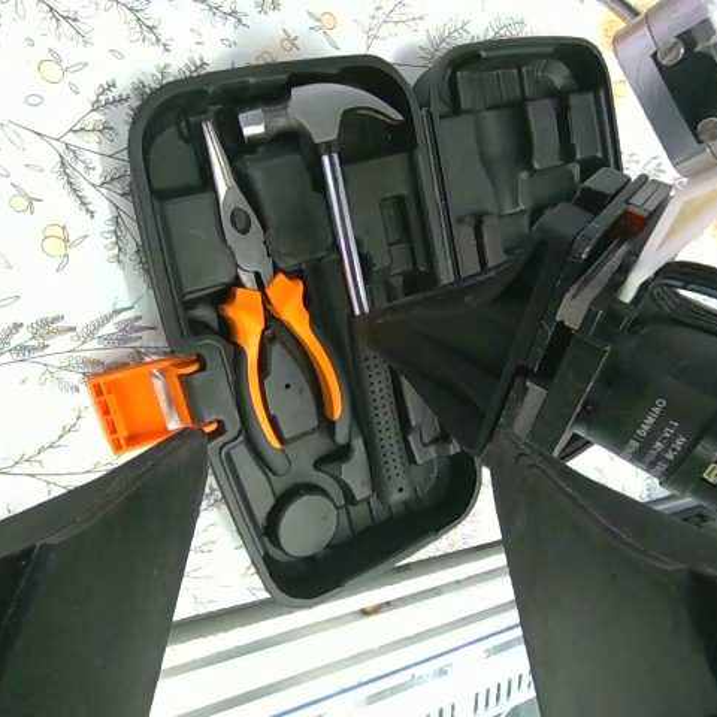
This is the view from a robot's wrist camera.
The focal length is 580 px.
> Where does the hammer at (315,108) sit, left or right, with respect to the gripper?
Left.
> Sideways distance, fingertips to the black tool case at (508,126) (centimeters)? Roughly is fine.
Just about 9 cm right.
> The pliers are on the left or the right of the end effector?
From what I can see, left.
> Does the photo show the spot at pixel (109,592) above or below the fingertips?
The spot at pixel (109,592) appears below the fingertips in the photo.
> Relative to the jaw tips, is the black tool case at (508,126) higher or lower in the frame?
The black tool case at (508,126) is higher in the frame.
